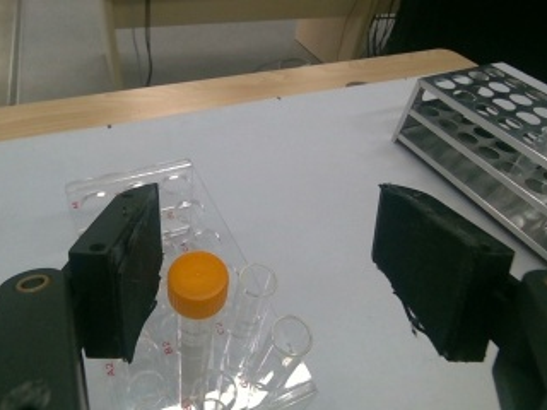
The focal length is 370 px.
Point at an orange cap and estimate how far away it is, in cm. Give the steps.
Pixel: (199, 296)
Edge pixels: (198, 251), (198, 318)
Apparent span = 318 - 251 = 67 px
Physical span ≈ 2.2 cm
Distance from the camera = focal length * physical span / apparent span = 370 * 2.2 / 67 = 12.1 cm
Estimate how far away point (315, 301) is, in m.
0.26
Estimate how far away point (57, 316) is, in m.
0.06
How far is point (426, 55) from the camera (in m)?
0.61
